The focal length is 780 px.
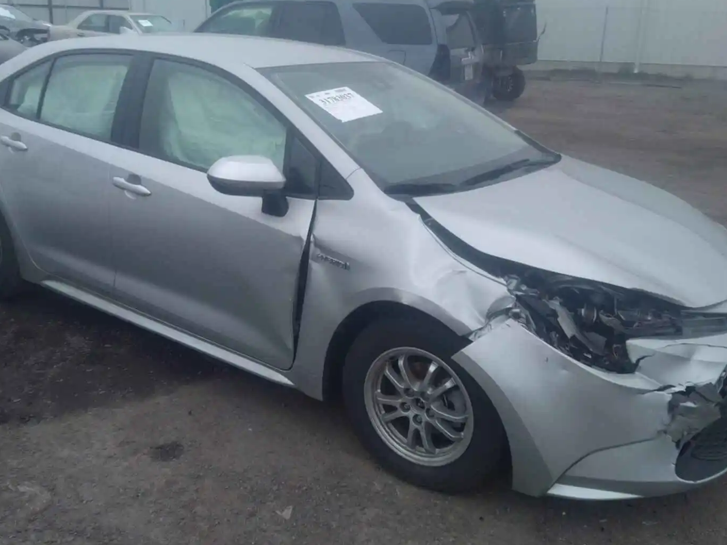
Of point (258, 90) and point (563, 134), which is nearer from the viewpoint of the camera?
point (258, 90)

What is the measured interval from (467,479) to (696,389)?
86cm

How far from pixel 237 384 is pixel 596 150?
24.3ft

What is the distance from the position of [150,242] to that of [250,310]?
64 cm

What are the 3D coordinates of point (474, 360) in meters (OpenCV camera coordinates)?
(0.38, 0.30, 2.67)

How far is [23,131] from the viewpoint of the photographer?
4.11 meters

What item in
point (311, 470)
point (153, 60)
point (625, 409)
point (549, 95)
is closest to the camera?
point (625, 409)

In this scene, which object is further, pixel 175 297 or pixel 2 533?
pixel 175 297

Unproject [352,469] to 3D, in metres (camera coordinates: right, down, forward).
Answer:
(-0.04, 0.79, 3.17)

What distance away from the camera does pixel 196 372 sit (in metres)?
3.88

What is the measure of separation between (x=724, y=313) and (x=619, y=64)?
1935cm

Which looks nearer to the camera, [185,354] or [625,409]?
[625,409]

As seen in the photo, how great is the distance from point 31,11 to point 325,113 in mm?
28099

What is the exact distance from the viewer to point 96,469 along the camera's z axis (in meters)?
3.11

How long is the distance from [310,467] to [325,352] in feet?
1.54

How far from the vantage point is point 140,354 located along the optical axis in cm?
404

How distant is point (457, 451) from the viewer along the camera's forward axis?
2.88 meters

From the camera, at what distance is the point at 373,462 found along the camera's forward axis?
320 centimetres

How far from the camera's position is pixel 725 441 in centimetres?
287

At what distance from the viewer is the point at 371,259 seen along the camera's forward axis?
9.53 ft

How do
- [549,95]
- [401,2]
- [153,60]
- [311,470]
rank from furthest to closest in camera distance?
1. [549,95]
2. [401,2]
3. [153,60]
4. [311,470]

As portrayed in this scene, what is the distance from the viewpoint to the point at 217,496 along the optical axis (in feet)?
9.78

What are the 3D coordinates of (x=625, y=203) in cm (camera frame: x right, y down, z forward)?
(115, -31, 343)
